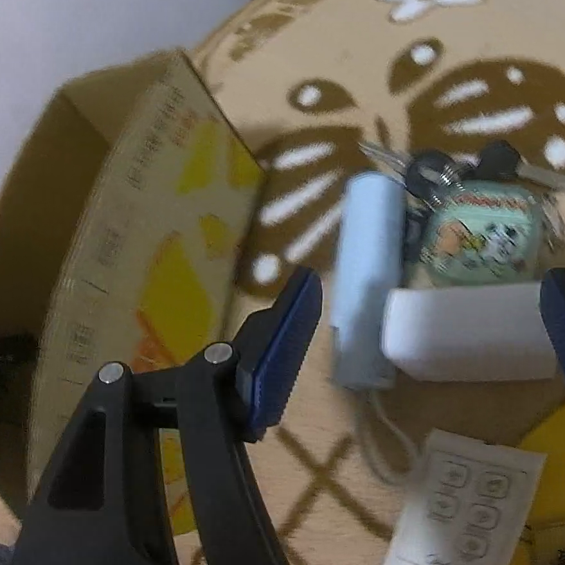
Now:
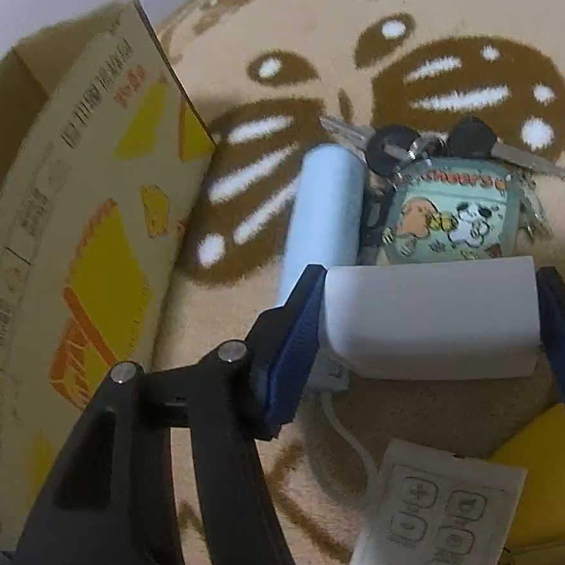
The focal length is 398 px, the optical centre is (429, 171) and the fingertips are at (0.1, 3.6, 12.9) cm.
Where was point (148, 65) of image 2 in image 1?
[198, 108]
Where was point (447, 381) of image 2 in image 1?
[480, 378]
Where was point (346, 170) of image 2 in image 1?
[387, 195]
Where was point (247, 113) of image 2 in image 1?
[291, 140]
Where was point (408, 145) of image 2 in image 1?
[441, 169]
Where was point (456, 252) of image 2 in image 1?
[485, 269]
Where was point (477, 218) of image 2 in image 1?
[503, 238]
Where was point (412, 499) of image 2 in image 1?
[448, 480]
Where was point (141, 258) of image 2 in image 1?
[203, 279]
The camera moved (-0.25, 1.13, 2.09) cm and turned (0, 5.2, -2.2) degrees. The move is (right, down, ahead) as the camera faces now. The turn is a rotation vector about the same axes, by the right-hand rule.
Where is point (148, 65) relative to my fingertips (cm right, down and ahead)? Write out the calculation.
Same point in image 1: (198, 108)
Lens distortion: too large to triangulate
Depth ≈ 14.2 cm
Right of the camera ≈ -12.7 cm
Down from the camera ≈ -4.8 cm
Offset = (right, down, depth) - fingertips = (-12.7, -4.8, 14.2) - (0.1, 3.6, 12.9) = (-12.8, -8.4, 1.3) cm
Is that point where the fingertips would close? no
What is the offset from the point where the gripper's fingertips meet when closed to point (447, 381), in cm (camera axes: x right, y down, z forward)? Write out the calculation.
Same point in image 1: (480, 378)
Lens distortion: too large to triangulate
Depth ≈ 13.4 cm
Right of the camera ≈ 0.7 cm
Down from the camera ≈ 7.9 cm
Offset = (right, down, depth) - fingertips = (0.7, 7.9, 13.4) - (0.1, 3.6, 12.9) = (0.6, 4.3, 0.5) cm
Is that point where the fingertips would close? no
